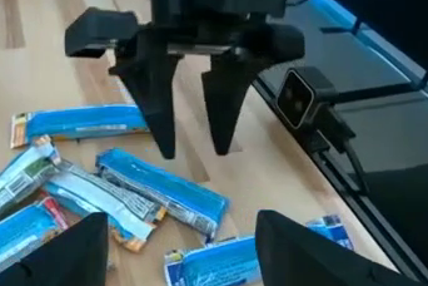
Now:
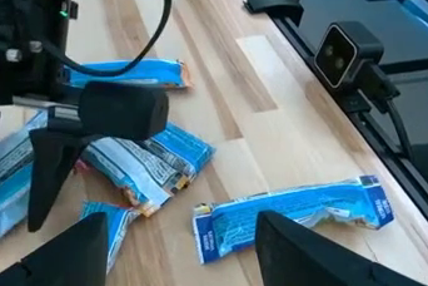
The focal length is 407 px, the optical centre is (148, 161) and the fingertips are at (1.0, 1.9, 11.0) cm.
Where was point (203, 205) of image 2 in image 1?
[174, 252]
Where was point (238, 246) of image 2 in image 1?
out of view
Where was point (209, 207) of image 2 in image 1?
[180, 254]
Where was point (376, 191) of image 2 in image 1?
[338, 231]
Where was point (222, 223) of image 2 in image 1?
[193, 270]
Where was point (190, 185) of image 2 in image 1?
[166, 224]
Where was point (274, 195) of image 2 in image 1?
[243, 239]
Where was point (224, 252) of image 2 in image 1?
out of view
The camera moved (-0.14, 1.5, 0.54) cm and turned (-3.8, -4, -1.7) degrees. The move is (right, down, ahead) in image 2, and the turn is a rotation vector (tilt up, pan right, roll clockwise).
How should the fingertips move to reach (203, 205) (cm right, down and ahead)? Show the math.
In image 1: (174, 252)
Lens distortion: small
Without the rotation = (174, 252) rotated by (3.8, 4, 1.7) degrees = (200, 226)
Parallax in y = 226 - 205 = 21 px
Pixels from centre = 226 - 161 = 65 px
Depth = (focal length · move down - pixels from centre · move ahead) / parallax = (407 · 1.5 - 65 · 0.54) / 21 = (610.5 - 35.1) / 21 = 575.4 / 21 = 27.4 cm
Right of the camera = (x - centre x) · depth / focal length = (203 - 148) · 27.4 / 407 = 3.7 cm
Down from the camera = (y - centre y) · depth / focal length = (205 - 161) · 27.4 / 407 = 3.0 cm
From the fingertips = (right, down, depth) - fingertips = (3.7, 3.0, 27.4) - (1.0, 1.9, 11.0) = (2.7, 1.1, 16.4) cm
If I closed now, would that point be between the fingertips? no
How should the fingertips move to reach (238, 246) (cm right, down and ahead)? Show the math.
In image 1: out of view, so can't triangulate
Depth by eye ≈ 26.2 cm
Right of the camera = (x - centre x) · depth / focal length = (238 - 148) · 26.2 / 407 = 5.8 cm
Down from the camera = (y - centre y) · depth / focal length = (246 - 161) · 26.2 / 407 = 5.5 cm
From the fingertips = (right, down, depth) - fingertips = (5.8, 5.5, 26.2) - (1.0, 1.9, 11.0) = (4.8, 3.6, 15.2) cm
If I closed now, would that point be between the fingertips? no
